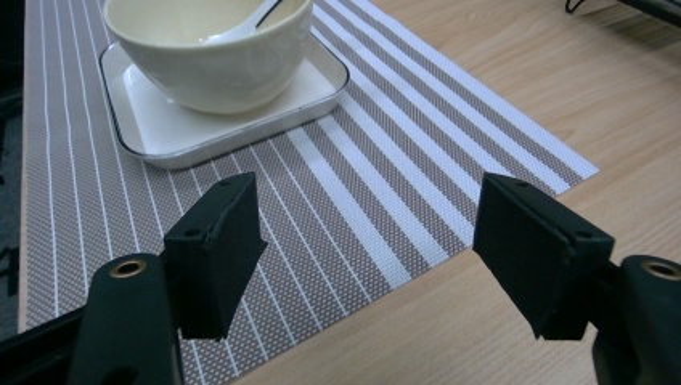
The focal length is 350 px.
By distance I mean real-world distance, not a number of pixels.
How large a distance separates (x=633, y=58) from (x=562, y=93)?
0.089 metres

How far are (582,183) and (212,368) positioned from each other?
0.216 m

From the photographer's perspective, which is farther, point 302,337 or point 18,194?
point 18,194

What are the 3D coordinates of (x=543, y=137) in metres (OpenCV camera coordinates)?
(0.132, -0.036, 0.225)

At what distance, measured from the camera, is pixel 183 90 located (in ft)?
0.645

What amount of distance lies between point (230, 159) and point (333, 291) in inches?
4.19

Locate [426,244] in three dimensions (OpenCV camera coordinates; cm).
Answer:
(4.4, 2.6, 17.7)

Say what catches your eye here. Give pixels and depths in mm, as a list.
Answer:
- bowl (209,56): 176 mm
- striped placemat (386,161): 213 mm
- plate (145,113): 239 mm

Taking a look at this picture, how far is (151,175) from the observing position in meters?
0.208

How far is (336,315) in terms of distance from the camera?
156 millimetres

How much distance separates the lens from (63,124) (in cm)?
23.8

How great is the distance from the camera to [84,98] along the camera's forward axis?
25.5 centimetres

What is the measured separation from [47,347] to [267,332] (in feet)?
0.323

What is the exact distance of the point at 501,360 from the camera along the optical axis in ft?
0.471

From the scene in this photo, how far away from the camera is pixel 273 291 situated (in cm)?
16.3

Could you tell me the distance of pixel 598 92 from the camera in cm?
25.4

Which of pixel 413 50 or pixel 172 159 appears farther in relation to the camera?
pixel 413 50

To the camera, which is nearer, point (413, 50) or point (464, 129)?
point (464, 129)
